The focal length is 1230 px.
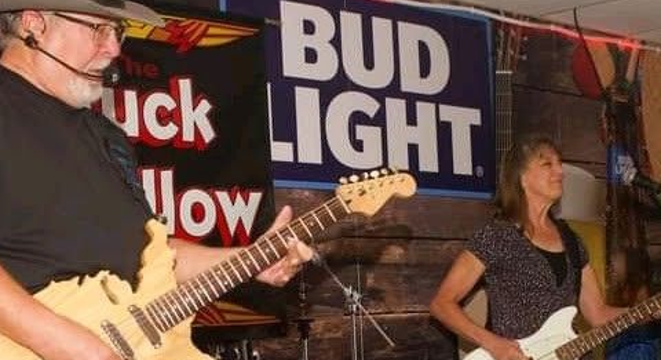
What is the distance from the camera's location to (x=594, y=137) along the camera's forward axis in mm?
6613

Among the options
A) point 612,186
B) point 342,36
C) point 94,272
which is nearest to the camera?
point 94,272

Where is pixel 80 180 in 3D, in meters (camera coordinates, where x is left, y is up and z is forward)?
(0.52, 0.00, 2.52)

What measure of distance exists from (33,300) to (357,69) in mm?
3234

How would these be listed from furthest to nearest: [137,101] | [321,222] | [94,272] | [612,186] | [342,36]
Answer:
[612,186]
[342,36]
[137,101]
[321,222]
[94,272]

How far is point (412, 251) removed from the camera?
5.62 metres

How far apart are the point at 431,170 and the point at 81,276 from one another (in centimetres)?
337

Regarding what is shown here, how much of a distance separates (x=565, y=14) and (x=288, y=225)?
3.67 m

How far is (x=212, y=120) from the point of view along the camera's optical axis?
4665 mm

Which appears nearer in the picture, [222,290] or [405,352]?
[222,290]

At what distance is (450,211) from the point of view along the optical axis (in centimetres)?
582

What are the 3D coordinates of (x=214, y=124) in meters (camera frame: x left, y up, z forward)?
(0.44, 0.21, 4.67)

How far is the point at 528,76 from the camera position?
246 inches

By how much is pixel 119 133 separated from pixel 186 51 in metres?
1.86

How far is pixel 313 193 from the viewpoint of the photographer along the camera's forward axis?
5.16 metres

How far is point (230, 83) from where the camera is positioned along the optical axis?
4738mm

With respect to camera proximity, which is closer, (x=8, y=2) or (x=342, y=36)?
(x=8, y=2)

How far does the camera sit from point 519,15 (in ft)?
20.5

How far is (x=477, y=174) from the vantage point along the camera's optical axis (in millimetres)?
5945

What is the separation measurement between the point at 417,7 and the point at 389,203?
95 cm

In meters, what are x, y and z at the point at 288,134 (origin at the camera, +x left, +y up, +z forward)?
(0.17, 0.19, 5.07)

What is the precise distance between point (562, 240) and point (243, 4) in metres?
1.59
